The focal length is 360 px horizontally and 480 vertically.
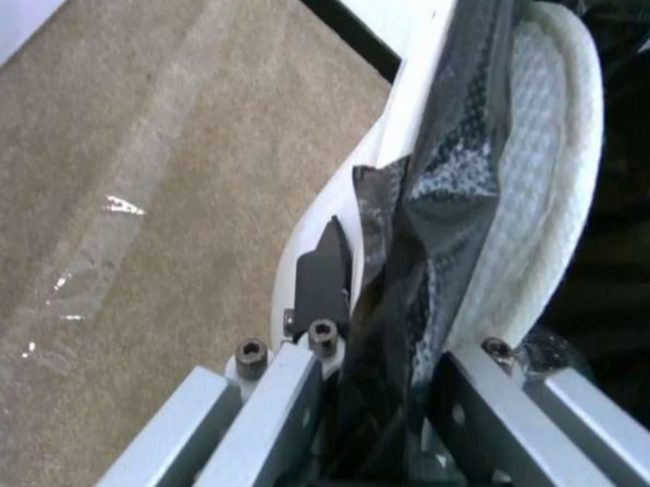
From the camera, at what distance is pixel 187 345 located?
0.44m

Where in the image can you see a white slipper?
[542, 196]

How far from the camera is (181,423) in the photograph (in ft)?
0.23

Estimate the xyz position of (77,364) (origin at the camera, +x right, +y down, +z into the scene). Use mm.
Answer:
(-271, 99, 380)

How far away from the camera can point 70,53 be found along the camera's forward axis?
0.48 meters

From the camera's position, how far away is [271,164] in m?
0.60

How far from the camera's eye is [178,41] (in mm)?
576

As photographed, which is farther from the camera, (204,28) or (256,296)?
(204,28)

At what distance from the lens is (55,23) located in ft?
1.56

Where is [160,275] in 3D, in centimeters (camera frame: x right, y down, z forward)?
(-21.1, 3.1, 45.2)

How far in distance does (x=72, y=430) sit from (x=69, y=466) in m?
0.03

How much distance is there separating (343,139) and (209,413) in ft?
2.19

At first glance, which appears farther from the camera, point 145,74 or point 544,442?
point 145,74

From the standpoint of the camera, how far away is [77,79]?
471mm

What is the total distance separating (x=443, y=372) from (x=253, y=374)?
0.05m

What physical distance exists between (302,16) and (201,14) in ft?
0.76

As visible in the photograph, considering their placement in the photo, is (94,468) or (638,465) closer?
(638,465)

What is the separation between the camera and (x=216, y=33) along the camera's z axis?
62.4cm
